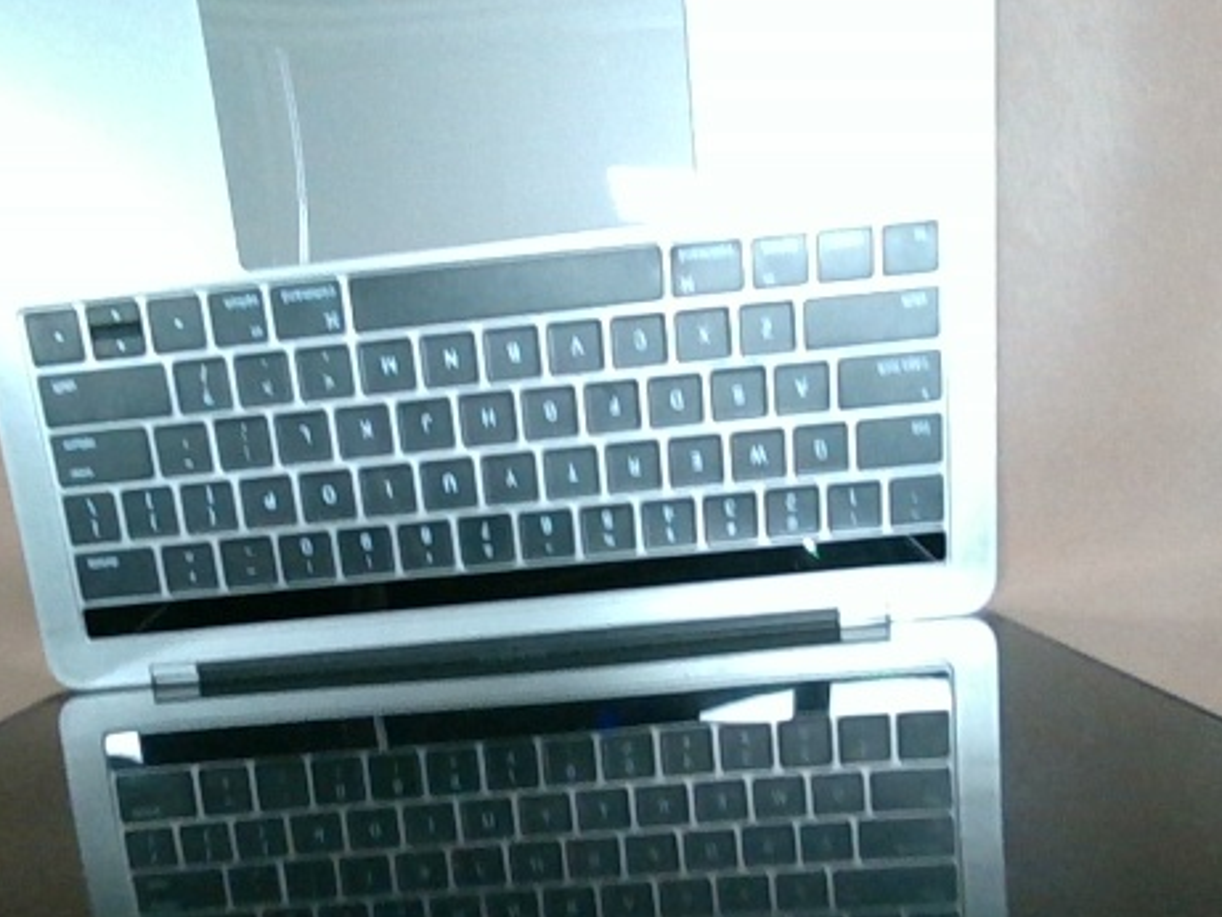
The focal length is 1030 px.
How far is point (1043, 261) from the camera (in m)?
0.30
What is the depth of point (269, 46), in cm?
28.6
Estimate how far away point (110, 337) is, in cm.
30.6
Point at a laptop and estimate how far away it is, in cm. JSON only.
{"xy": [486, 335], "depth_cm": 30.3}
